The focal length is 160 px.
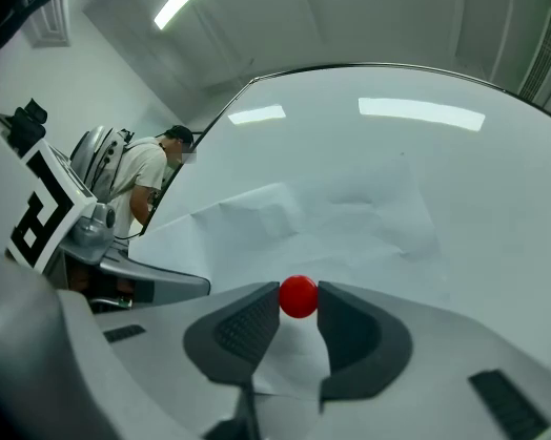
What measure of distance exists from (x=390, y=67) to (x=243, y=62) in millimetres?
2703

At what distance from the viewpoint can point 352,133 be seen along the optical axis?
0.157 m

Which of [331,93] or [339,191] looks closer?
[339,191]

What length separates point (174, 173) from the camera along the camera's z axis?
32.8 centimetres

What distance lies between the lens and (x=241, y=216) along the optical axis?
0.171m

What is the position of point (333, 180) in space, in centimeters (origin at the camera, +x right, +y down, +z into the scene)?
(5.8, -4.0, 14.7)

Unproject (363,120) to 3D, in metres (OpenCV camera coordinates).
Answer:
(0.109, -0.127, 0.158)

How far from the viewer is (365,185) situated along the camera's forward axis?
0.131m

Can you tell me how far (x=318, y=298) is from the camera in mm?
107

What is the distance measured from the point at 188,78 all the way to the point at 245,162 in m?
3.632

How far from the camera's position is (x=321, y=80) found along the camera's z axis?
233 mm

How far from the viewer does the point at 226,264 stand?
0.167m

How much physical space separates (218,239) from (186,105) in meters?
3.819

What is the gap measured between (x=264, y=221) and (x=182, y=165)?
11.14 inches

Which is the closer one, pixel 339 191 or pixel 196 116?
pixel 339 191

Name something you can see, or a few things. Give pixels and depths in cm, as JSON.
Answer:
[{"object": "red magnet", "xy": [300, 297], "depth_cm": 11.2}, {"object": "paper", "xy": [320, 215], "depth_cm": 14.1}]

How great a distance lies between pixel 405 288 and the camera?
91 millimetres

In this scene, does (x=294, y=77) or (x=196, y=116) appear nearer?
(x=294, y=77)
